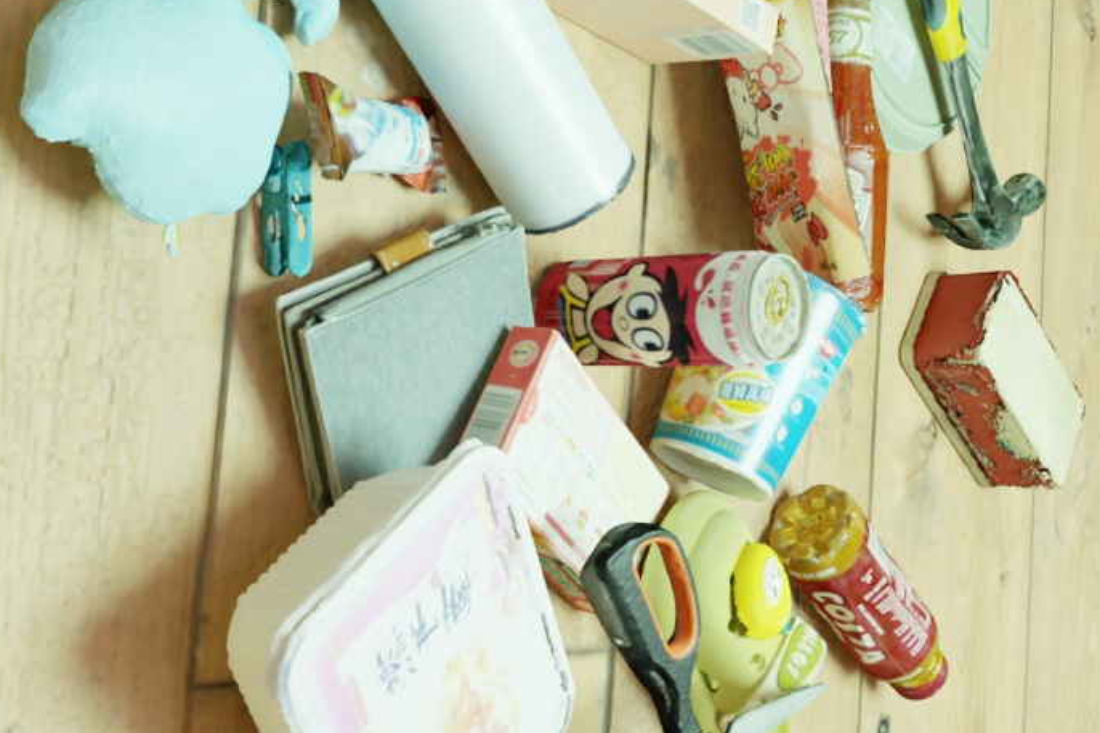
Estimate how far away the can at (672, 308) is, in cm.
69.7
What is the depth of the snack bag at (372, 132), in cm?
61.5
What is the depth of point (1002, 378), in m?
1.003
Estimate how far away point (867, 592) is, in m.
0.879
